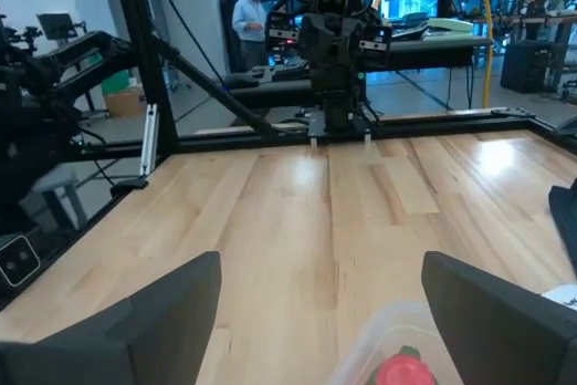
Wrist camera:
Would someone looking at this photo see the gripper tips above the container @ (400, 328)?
Yes.

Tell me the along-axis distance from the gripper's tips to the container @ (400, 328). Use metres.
Looks like 0.093 m.

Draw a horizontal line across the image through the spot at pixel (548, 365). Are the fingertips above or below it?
The fingertips appear above the spot at pixel (548, 365) in the image.

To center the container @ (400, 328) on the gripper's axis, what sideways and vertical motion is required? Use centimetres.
The sideways and vertical offset from the gripper's axis to the container @ (400, 328) is 5.9 cm right and 10.3 cm down.

